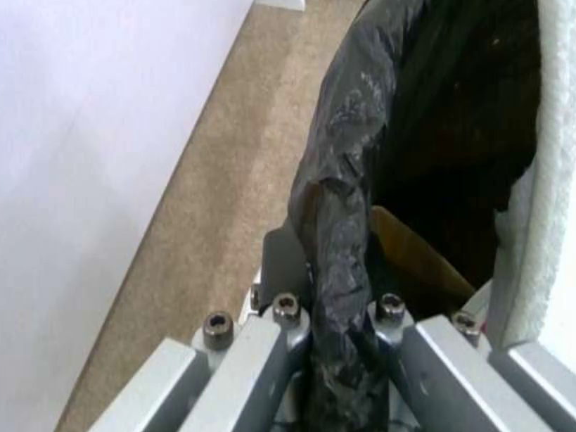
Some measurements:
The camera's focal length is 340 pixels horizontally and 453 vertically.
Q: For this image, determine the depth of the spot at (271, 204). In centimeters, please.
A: approximately 64.4 centimeters
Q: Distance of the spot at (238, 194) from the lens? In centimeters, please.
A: approximately 65.2 centimeters
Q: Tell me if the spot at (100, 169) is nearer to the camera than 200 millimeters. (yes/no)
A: no
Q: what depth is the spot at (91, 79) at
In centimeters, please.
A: approximately 42.9 centimeters
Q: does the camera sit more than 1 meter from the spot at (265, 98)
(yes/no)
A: no
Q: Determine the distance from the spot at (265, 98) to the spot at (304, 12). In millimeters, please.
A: approximately 281 millimeters
